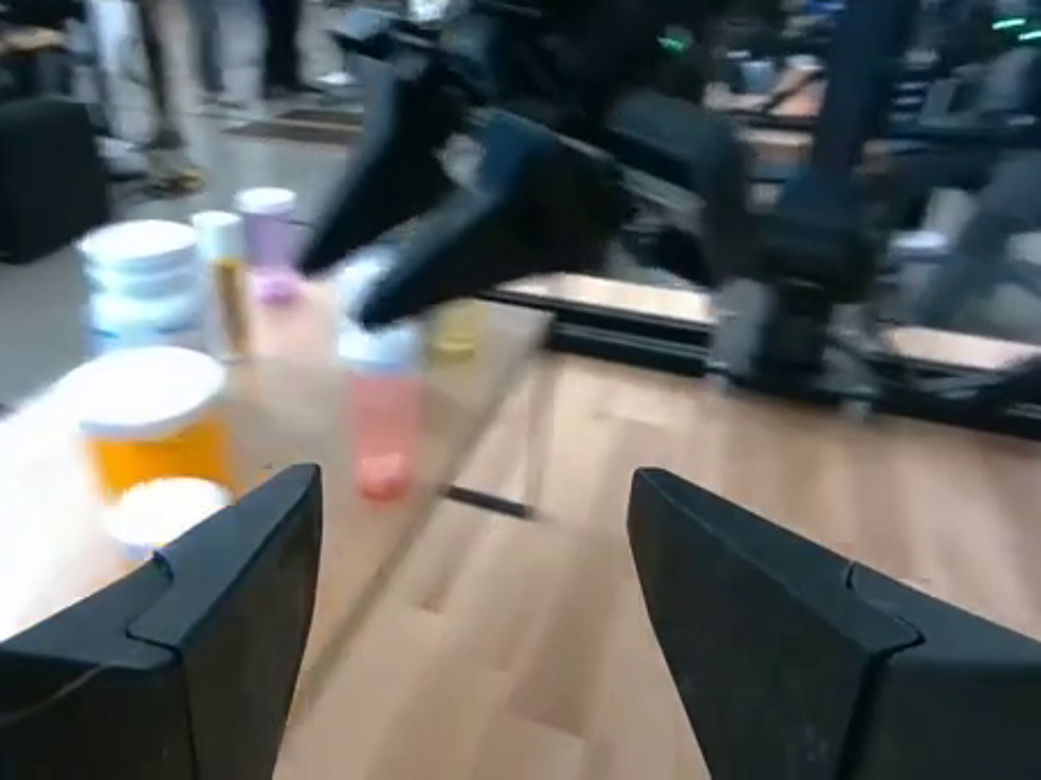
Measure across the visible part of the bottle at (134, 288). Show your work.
True span ≈ 4.1 cm
Edge pixels: (93, 293), (200, 281)
Apparent span = √((200 − 93)² + (293 − 281)²) = 108 px
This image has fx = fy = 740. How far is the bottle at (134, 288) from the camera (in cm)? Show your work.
Depth = focal length × true span ÷ apparent span = 740 × 4.1 ÷ 108 = 28.1 cm
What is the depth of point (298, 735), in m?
0.35
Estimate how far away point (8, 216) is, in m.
3.19
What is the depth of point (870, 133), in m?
0.52
